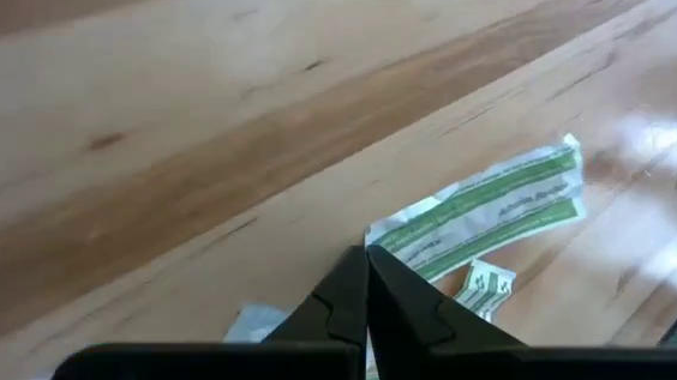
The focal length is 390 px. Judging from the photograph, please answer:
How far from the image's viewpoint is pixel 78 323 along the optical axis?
69mm

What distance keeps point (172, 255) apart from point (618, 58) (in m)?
0.172

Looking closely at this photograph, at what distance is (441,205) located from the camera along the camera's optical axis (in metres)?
0.119

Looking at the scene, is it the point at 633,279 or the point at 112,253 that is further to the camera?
the point at 633,279

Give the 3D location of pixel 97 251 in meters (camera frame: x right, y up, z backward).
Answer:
(-0.043, -0.011, -0.068)

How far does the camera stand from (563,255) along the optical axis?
17.5 cm

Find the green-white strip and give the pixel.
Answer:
[394, 245]

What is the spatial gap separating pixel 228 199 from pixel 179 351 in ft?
0.159

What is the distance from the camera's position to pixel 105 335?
7.3 centimetres

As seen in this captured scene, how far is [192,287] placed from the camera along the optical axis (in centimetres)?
8.0

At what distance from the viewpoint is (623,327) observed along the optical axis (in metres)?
0.252

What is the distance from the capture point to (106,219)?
0.067 m

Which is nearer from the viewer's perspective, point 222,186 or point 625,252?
point 222,186

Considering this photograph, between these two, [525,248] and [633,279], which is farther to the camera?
[633,279]

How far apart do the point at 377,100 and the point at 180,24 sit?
4.7 cm

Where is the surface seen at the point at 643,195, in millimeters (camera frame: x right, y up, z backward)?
(161, -3, -208)

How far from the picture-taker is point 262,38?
0.074 metres

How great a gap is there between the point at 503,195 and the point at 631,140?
92mm
